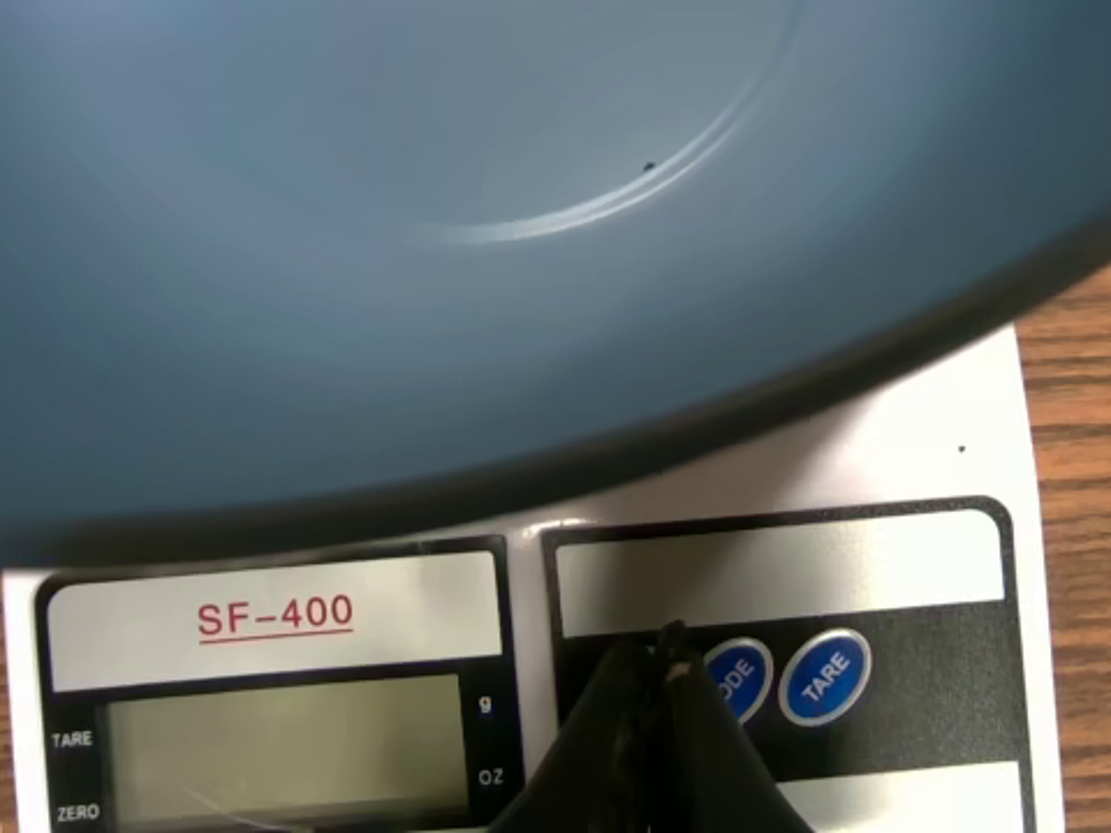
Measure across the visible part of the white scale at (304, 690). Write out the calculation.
Actual span ≈ 15.0 cm
Opposite edges: (9, 654), (1043, 579)
Span in pixels = √((1043 - 9)² + (654 - 579)²) = 1037 px
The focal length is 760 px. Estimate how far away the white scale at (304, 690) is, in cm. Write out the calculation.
Distance = focal length × actual span / span in pixels = 760 × 15.0 / 1037 = 11.0 cm
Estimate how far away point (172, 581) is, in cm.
10.8
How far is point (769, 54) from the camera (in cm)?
10.0
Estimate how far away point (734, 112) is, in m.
0.099
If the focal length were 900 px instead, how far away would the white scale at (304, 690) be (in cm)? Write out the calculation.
Distance = focal length × actual span / span in pixels = 900 × 15.0 / 1037 = 13.0 cm
